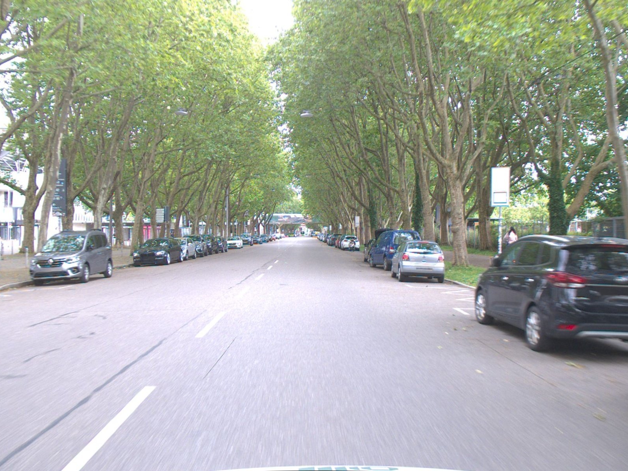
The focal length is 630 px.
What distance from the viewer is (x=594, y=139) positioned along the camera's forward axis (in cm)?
4756

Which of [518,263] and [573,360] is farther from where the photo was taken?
[518,263]

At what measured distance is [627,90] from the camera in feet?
124

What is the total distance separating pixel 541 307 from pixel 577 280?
0.72 m

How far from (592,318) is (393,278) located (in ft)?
51.6

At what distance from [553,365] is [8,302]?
1332cm

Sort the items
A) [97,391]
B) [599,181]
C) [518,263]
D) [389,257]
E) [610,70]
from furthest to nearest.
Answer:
[599,181], [389,257], [610,70], [518,263], [97,391]

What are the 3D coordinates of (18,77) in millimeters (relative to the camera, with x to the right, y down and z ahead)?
(-10343, -5277, 22153)

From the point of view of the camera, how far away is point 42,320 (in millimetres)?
11774

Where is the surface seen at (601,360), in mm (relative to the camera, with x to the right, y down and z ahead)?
(3850, 1588, 8485)

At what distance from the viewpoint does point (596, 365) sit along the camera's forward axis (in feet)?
26.4

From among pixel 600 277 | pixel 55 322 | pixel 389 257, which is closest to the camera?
pixel 600 277

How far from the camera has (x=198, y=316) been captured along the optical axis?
1182 centimetres

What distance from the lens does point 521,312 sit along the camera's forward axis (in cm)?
987

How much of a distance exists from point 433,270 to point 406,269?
94 cm

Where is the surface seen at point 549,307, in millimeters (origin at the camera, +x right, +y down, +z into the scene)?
(3244, 942, 8720)

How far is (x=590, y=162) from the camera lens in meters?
43.4

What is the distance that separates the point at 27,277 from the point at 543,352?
830 inches

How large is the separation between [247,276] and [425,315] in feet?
39.8

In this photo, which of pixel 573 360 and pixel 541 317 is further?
pixel 541 317

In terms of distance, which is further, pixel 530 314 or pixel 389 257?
pixel 389 257

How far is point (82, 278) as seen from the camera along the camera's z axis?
2209 centimetres

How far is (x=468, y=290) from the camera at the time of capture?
1907 cm
